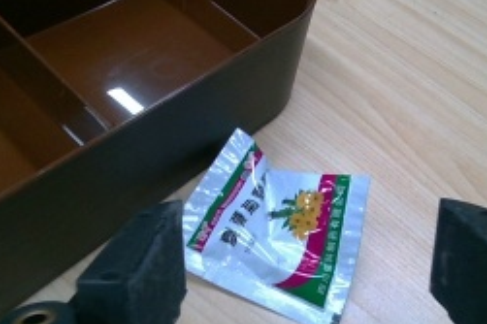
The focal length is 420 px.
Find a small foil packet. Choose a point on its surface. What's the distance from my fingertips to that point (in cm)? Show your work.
Where the fingertips would meet: at (306, 222), depth ~ 11.2 cm
Small foil packet: at (272, 222), depth ~ 19.5 cm
Ahead = object depth - fingertip depth = 19.5 - 11.2 = 8.3 cm
Right of the fingertips ~ -0.9 cm
Down from the fingertips ~ 0.5 cm
Distance = sqrt(ahead**2 + right**2 + down**2) = sqrt(8.3**2 + (-0.9)**2 + 0.5**2) = 8.4 cm
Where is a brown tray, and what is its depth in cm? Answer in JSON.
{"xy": [12, 148], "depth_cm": 19.3}
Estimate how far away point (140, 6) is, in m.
0.253
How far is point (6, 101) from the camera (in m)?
0.205
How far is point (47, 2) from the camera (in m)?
0.222
